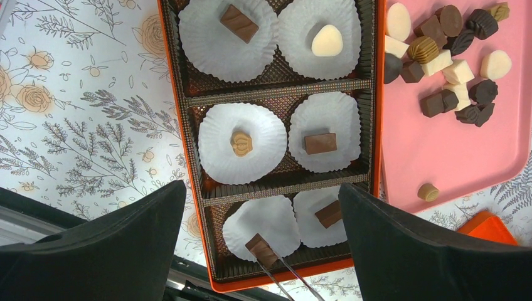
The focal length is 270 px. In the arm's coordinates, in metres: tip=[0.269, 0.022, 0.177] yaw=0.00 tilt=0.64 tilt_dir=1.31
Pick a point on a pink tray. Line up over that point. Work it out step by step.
Pink tray: at (453, 155)
Spot straight below the gripper: (238, 134)
Gap right in the image ≈ 0.296 m
Gap up in the image ≈ -0.041 m
Image right, in the arm's axes = (cos(yaw), sin(yaw)) = (cos(0.00), sin(0.00)) = (1.000, 0.000)
Image up, in the arm's axes = (-sin(yaw), cos(yaw)) = (0.000, 1.000)
Move = gap right × image right + gap up × image up = 0.296 × (1.000, 0.000) + (-0.041) × (0.000, 1.000) = (0.296, -0.041) m
Target = tip + move = (0.269, 0.022) + (0.296, -0.041) = (0.565, -0.019) m
Length of the move = √(0.296² + (-0.041)²) = 0.299 m
Lined up to begin with (within 0.02 m)? 0.299 ≥ 0.02, so no
